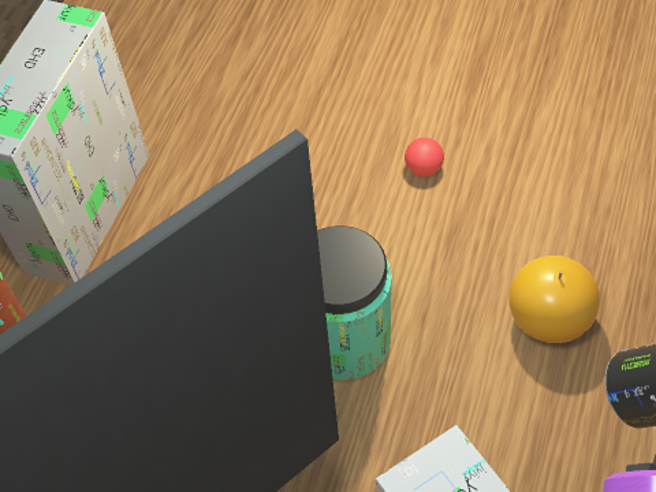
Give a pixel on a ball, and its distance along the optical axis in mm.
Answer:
[424,156], 1018 mm

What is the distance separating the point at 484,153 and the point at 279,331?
545 mm

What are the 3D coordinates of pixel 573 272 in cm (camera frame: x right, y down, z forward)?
(21.3, 2.3, 89.6)

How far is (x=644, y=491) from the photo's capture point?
57.1 cm

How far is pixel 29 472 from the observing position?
1.587 feet

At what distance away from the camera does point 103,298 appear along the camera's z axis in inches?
17.03

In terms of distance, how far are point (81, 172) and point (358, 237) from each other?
27.8 centimetres

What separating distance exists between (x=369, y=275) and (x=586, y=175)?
0.32m

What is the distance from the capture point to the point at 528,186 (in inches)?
40.77

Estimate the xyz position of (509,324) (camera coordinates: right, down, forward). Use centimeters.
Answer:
(16.8, 7.3, 95.1)

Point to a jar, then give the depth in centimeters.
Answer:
(356, 299), 81.9 centimeters

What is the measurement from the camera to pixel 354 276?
83.1 centimetres

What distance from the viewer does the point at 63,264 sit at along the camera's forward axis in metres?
0.96

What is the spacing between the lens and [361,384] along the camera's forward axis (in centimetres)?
92.5

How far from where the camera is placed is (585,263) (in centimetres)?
98.3

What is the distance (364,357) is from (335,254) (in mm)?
106
